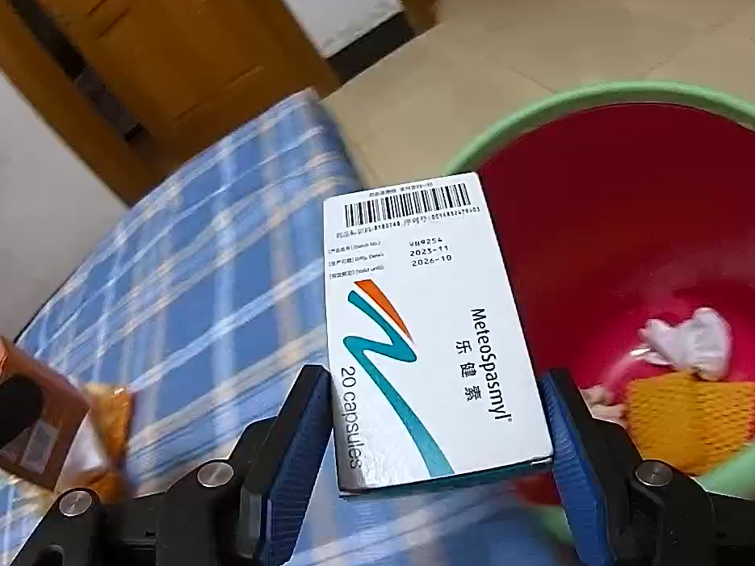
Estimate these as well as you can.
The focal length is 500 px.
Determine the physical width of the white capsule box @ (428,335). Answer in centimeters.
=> ~4.8 cm.
